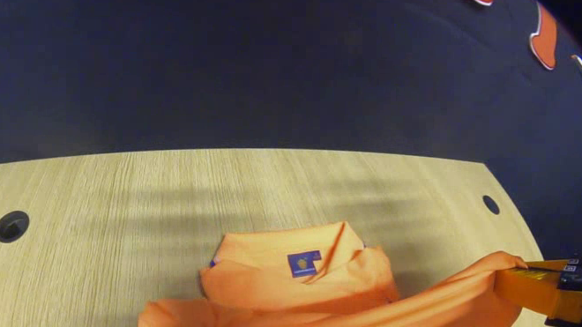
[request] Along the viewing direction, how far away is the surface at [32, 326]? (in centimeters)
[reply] 15.9 centimeters.
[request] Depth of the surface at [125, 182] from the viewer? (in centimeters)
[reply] Maybe 36.6 centimeters.
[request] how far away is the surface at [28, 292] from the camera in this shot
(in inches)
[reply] The camera is 7.5 inches from the surface at [28, 292].
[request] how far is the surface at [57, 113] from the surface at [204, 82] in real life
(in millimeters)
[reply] Looks like 223 millimeters.
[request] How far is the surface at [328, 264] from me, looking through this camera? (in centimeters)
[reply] The depth is 30.5 centimeters.
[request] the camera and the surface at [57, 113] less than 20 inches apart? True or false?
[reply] true
